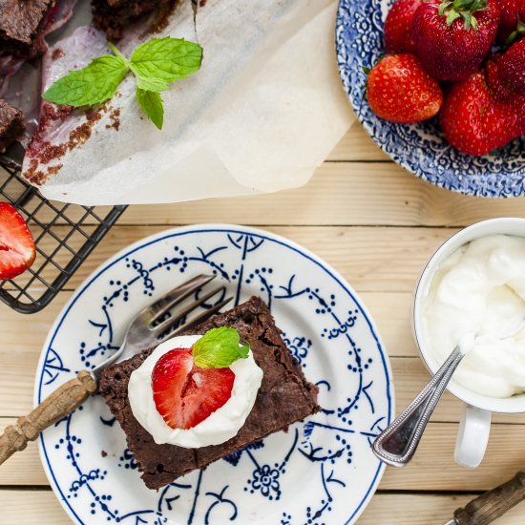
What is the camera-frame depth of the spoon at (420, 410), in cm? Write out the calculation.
Edge pixels: (463, 354), (375, 455)
True span across the line of sight ~ 6.3 cm
Span in pixels = sqrt((463 - 375)**2 + (455 - 354)**2) = 134 px
Focal length ~ 1400 px
Depth = focal length * true span / span in pixels = 1400 * 6.3 / 134 = 65.8 cm
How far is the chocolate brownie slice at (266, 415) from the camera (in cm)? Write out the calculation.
Edge pixels: (127, 443), (296, 358)
True span across the line of sight ~ 9.3 cm
Span in pixels = sqrt((296 - 127)**2 + (443 - 358)**2) = 189 px
Depth = focal length * true span / span in pixels = 1400 * 9.3 / 189 = 68.9 cm
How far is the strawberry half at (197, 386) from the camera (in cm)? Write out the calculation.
Edge pixels: (151, 385), (233, 385)
True span across the line of sight ~ 3.9 cm
Span in pixels = 233 - 151 = 82 px
Depth = focal length * true span / span in pixels = 1400 * 3.9 / 82 = 66.6 cm
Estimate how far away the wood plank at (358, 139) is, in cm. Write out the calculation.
Edge pixels: (327, 158), (389, 158)
True span across the line of sight ~ 3.2 cm
Span in pixels = 389 - 327 = 62 px
Depth = focal length * true span / span in pixels = 1400 * 3.2 / 62 = 72.3 cm
